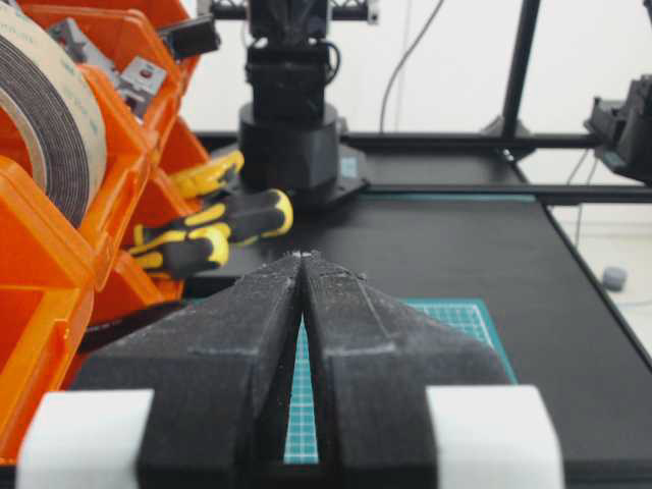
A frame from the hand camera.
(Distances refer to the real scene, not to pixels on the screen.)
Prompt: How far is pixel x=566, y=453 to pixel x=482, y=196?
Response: 73.4 cm

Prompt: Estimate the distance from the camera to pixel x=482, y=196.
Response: 80.5 cm

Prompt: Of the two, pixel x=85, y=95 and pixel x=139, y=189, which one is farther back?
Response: pixel x=139, y=189

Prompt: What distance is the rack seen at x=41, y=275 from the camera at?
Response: 20.6 cm

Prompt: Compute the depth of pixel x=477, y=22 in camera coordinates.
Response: 178.6 cm

